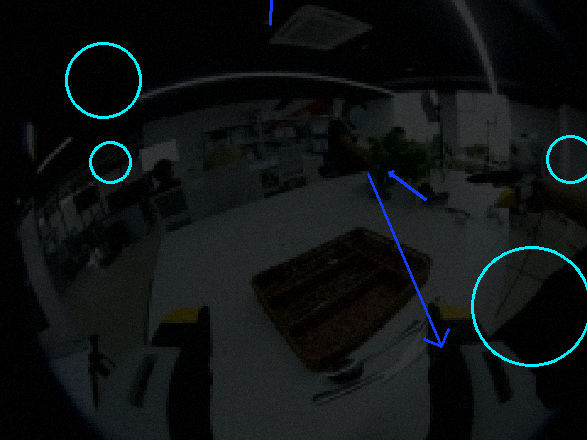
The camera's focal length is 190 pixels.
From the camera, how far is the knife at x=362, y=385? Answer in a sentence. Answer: I'd estimate 212 mm.
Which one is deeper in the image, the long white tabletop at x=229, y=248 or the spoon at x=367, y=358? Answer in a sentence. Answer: The long white tabletop is further.
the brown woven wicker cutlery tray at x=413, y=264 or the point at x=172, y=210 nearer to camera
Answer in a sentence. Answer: It's the brown woven wicker cutlery tray at x=413, y=264.
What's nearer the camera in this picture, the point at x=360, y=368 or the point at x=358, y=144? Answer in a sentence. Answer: That's the point at x=360, y=368.
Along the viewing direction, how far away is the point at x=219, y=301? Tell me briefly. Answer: Depth: 412 mm.
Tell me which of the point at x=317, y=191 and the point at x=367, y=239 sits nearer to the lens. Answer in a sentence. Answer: That would be the point at x=367, y=239.
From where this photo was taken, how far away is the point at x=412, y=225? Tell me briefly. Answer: Close to 634 mm.
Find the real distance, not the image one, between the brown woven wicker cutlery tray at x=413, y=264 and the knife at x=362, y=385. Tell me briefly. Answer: approx 316 mm
